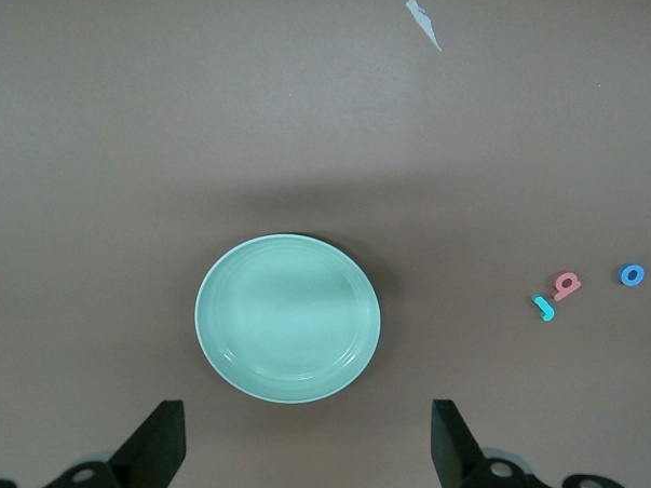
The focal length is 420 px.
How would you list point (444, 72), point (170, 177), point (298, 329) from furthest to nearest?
point (298, 329) > point (170, 177) > point (444, 72)

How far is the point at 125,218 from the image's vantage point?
44.9 centimetres

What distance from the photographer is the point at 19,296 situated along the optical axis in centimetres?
47.4

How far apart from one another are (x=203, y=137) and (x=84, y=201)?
146mm

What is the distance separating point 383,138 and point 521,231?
17.9 centimetres

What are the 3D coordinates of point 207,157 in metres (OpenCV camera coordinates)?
(-0.120, -0.089, 0.431)

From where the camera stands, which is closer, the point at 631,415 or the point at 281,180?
the point at 281,180

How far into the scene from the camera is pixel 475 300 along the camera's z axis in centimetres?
46.3

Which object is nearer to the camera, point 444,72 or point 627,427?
point 444,72

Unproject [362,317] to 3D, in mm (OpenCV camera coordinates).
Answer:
(40, 81, 458)

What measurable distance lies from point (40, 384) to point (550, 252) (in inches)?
23.97

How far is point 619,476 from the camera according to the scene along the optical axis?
51.8 centimetres

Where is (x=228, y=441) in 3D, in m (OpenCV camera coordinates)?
(-0.121, 0.245, 0.516)

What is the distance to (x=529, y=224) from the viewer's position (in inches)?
17.34

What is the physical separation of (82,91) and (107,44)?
0.170 ft

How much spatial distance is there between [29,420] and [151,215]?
12.27 inches

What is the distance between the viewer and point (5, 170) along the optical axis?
0.439 meters

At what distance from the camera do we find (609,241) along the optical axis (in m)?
0.443

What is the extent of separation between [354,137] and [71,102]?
284mm

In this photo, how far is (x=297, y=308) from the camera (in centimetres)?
46.5

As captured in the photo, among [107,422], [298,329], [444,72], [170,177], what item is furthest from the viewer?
[107,422]

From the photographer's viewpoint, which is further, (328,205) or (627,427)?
(627,427)

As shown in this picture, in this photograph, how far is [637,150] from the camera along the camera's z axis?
419 mm
